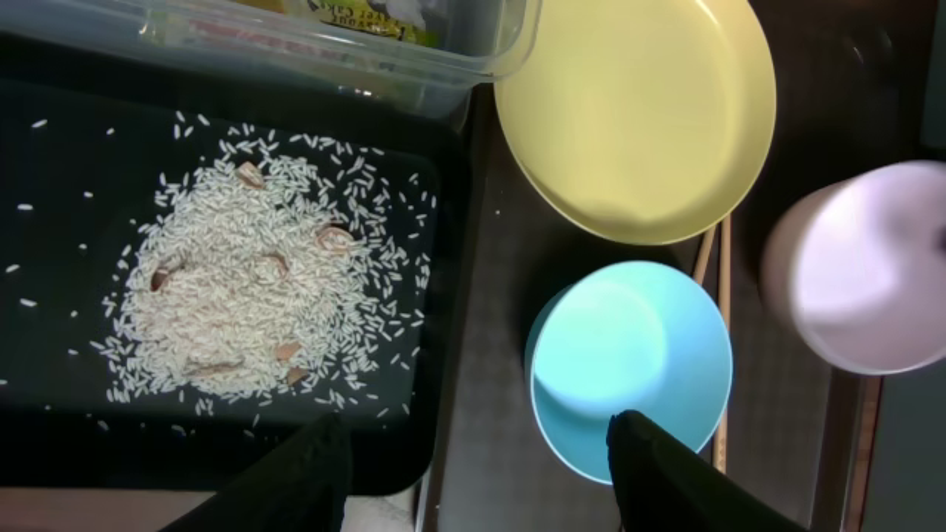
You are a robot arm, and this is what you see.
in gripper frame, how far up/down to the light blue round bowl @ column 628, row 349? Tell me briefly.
You'd move 4.2 inches down.

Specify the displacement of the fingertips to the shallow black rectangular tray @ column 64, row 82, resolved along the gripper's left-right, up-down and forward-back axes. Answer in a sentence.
For the tool tip to get to the shallow black rectangular tray @ column 64, row 82, move it 7.7 inches left, 2.0 inches up and 6.7 inches forward.

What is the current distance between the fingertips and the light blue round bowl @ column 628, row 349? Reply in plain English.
Straight-line range from the fingertips to the light blue round bowl @ column 628, row 349: 9.0 inches.

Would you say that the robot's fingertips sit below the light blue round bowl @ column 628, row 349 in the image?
Yes.

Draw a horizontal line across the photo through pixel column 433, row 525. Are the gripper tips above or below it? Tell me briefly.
The gripper tips appear above pixel column 433, row 525 in the photo.

